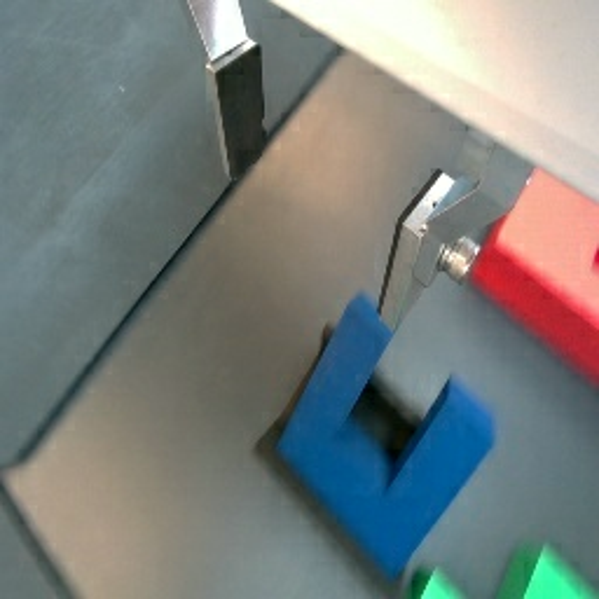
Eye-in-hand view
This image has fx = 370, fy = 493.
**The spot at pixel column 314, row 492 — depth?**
The depth is 25.3 centimeters.

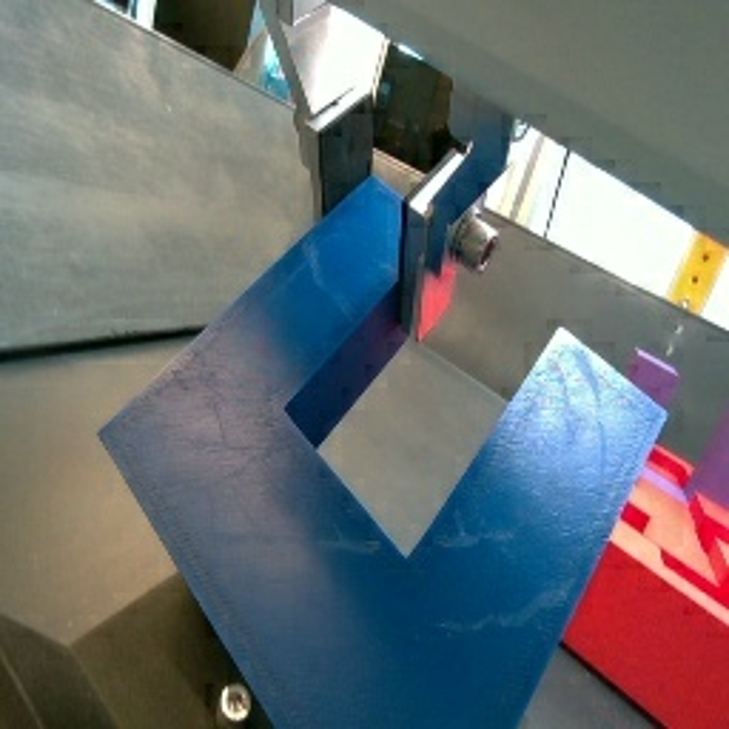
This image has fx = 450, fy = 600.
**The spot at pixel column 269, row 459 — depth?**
The depth is 15.1 centimeters.

